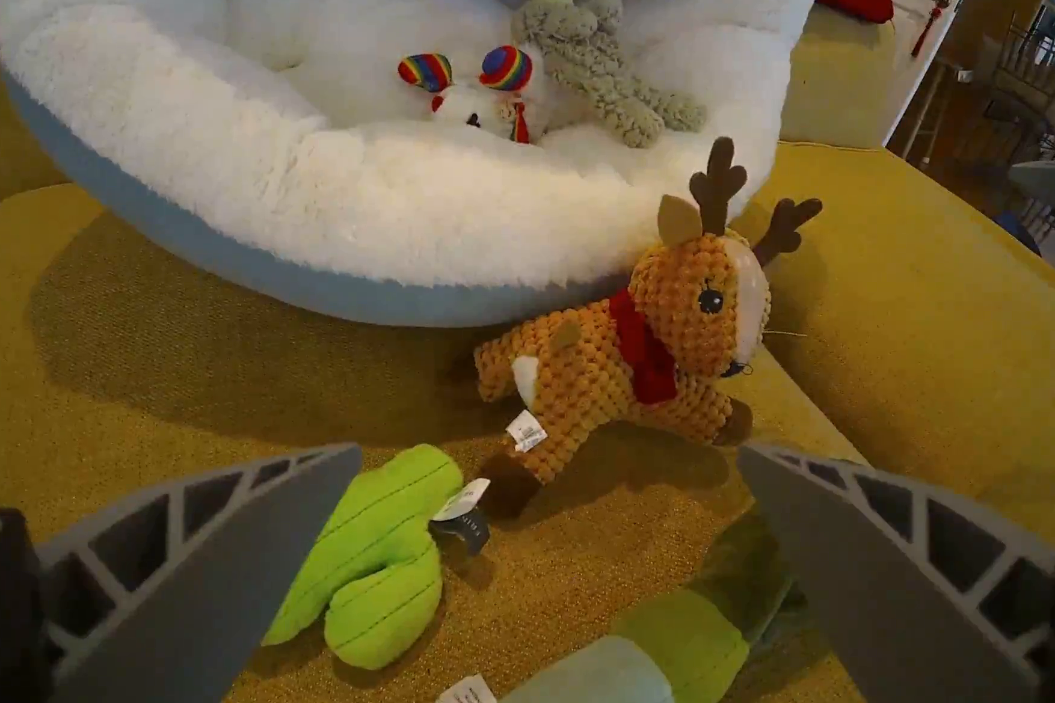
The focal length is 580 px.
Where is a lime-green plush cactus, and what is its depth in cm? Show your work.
Location: (370, 571)
Edge pixels: (334, 653), (441, 451)
Size in the image = sqrt((441 - 334)**2 + (653 - 451)**2) = 229 px
Actual size ~ 8.7 cm
Depth = focal length * actual size / size in the image = 580 * 8.7 / 229 = 22.0 cm
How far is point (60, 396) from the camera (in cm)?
26.3
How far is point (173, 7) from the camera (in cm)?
28.2
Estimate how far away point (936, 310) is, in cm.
52.4
